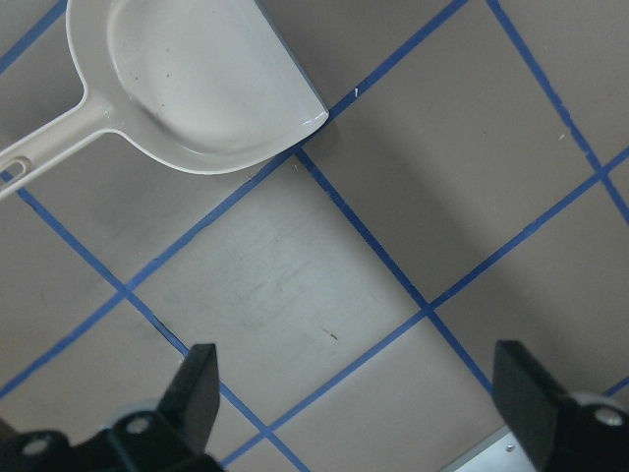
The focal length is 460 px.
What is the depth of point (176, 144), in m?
0.461
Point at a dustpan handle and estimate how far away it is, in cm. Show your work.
Position in the image: (73, 130)
Endpoints: (38, 129), (59, 161)
Size in the image = √((59 - 38)² + (161 - 129)²) = 38 px
Physical size ≈ 3.1 cm
Distance = focal length × physical size / size in the image = 460 × 3.1 / 38 = 37.5 cm
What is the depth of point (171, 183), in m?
0.471
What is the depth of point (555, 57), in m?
0.465
